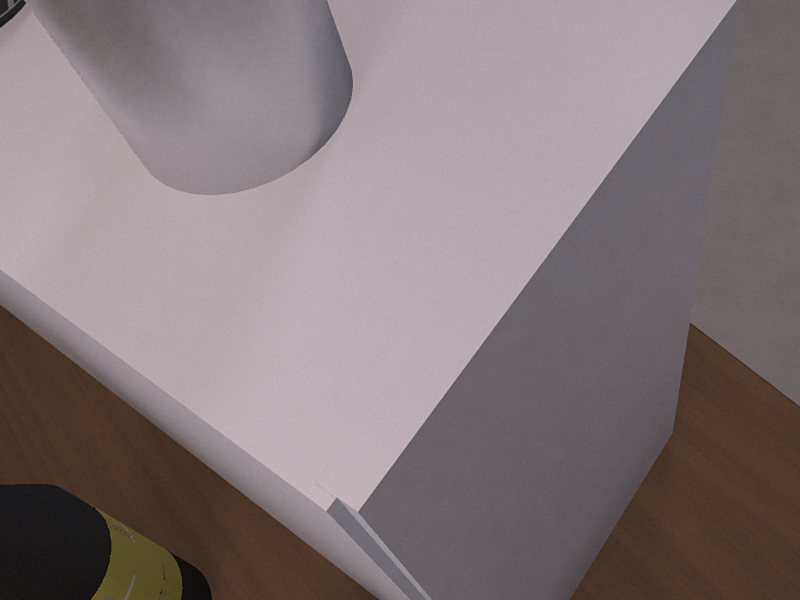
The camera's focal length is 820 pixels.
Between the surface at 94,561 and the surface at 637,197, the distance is 28.5 cm.
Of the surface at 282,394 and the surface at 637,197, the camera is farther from the surface at 637,197.
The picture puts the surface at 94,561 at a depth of 36.5 cm.
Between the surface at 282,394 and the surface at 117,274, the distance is 6.2 cm.
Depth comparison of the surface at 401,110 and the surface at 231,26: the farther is the surface at 401,110.
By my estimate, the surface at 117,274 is 21.4 cm from the camera.
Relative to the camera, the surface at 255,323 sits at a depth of 19.6 cm.
